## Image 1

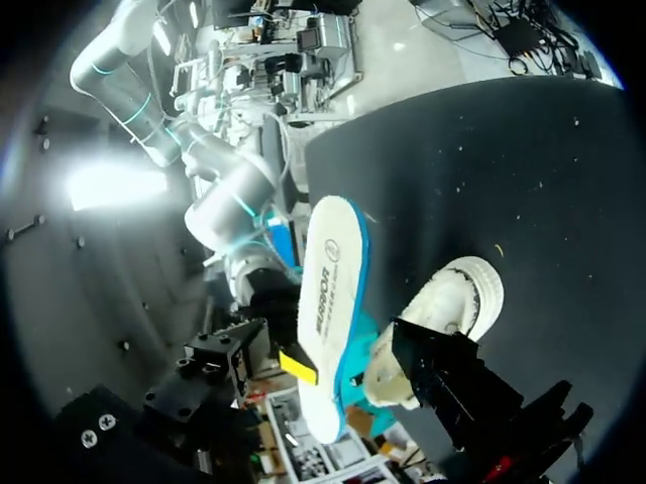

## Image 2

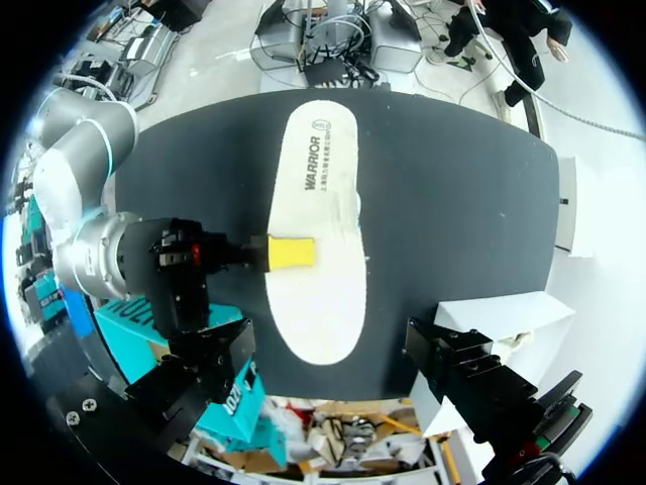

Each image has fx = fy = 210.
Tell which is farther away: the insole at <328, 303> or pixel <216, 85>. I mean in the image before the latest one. pixel <216, 85>
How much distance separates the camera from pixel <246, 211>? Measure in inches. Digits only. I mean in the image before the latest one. 12.9
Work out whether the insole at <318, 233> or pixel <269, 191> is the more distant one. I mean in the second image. pixel <269, 191>
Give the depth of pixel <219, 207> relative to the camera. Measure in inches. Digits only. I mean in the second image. 13.5
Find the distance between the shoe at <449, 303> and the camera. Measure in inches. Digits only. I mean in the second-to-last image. 8.1
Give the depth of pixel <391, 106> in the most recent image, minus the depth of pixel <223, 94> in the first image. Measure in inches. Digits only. -40.1
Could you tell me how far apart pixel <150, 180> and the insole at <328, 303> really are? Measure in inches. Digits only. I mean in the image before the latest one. 133.4
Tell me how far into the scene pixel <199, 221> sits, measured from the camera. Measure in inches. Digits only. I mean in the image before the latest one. 11.8
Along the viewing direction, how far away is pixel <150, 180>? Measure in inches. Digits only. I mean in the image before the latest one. 84.2
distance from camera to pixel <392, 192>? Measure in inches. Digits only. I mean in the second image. 12.8
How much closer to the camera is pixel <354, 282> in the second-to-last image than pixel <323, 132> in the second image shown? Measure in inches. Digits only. 2.8
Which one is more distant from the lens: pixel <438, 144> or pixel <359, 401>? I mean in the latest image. pixel <359, 401>
